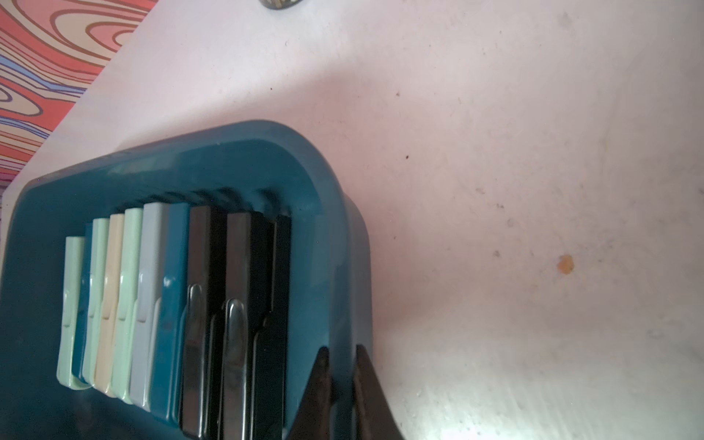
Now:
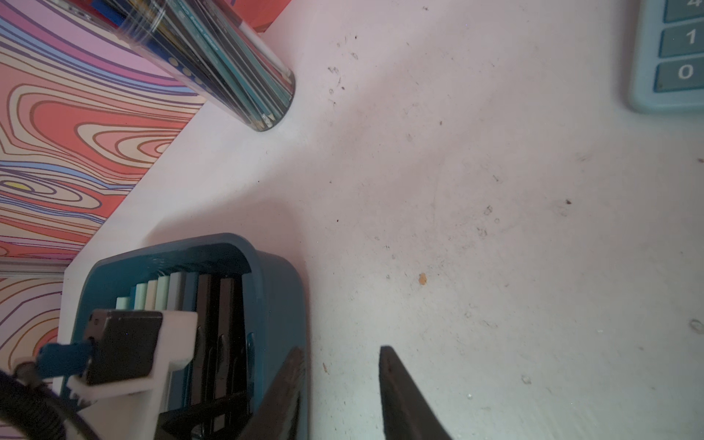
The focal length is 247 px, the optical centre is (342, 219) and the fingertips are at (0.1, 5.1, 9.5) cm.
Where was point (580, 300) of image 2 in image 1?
out of view
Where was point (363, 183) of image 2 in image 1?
[462, 98]
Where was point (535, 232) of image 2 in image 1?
out of view
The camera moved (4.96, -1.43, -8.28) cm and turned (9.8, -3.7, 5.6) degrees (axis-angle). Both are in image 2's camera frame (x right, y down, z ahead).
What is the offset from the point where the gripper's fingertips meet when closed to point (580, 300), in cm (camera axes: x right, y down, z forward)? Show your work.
In image 1: out of view, so can't triangulate
Estimated depth ≈ 13.8 cm
Right of the camera ≈ 13.4 cm
Down from the camera ≈ 4.2 cm
Offset = (right, down, depth) - fingertips = (13.4, 4.2, 13.8) - (0.1, 5.1, 9.5) = (13.3, -0.9, 4.3) cm
Between the fingers? no
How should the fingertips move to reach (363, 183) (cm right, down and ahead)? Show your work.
In image 1: (462, 98)
Lens distortion: small
With the camera's turn undone = (462, 98) rotated by (-9.8, 3.7, -5.6) degrees = (463, 133)
Shift in x = 463 - 363 = 100 px
Pixels from centre = 463 - 342 = 121 px
Depth = (focal length · move right - pixels from centre · move ahead) / shift = (247 · 4.96 - 121 · (-8.28)) / 100 = (1225.12 - (-1001.88)) / 100 = 2227 / 100 = 22.3 cm
Right of the camera ≈ 2.0 cm
Down from the camera ≈ -3.0 cm
Offset = (right, down, depth) - fingertips = (2.0, -3.0, 22.3) - (0.1, 5.1, 9.5) = (1.9, -8.1, 12.8) cm
Between the fingers? no
